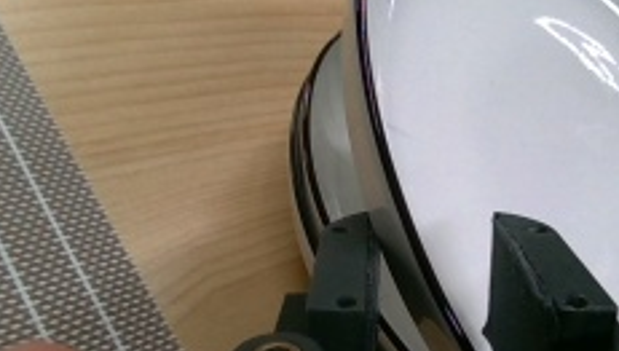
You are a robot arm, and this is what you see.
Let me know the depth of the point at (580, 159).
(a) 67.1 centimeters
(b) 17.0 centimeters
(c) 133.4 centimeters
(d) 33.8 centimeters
b

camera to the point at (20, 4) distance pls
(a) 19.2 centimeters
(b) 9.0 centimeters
a

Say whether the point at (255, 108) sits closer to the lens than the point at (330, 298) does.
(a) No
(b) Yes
a

